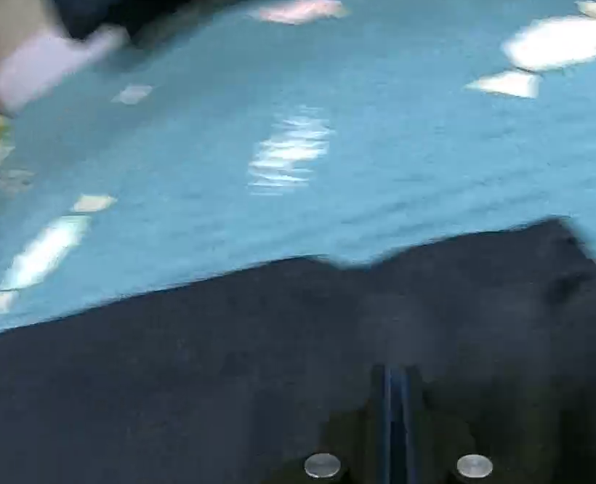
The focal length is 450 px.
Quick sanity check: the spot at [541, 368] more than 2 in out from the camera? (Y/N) Y
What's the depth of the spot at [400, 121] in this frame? 28.4 cm
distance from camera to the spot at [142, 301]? 24.1 cm
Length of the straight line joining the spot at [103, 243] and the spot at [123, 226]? 2.2 cm
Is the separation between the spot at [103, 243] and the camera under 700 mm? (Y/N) Y
